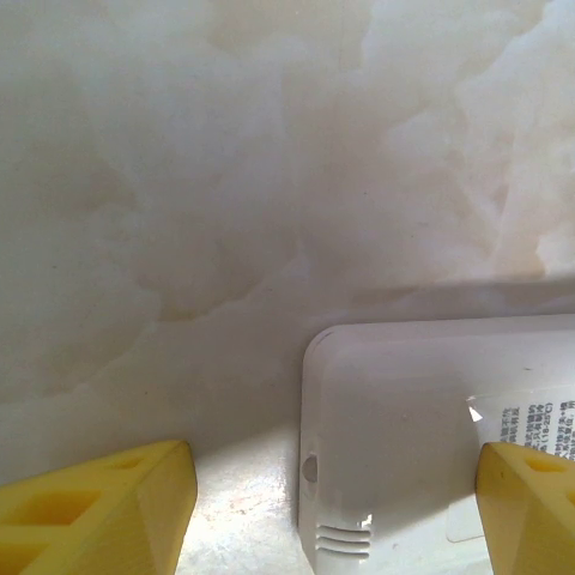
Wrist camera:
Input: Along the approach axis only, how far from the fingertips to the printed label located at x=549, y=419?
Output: about 0.7 centimetres
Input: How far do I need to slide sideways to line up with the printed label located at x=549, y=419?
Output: right 4.5 centimetres
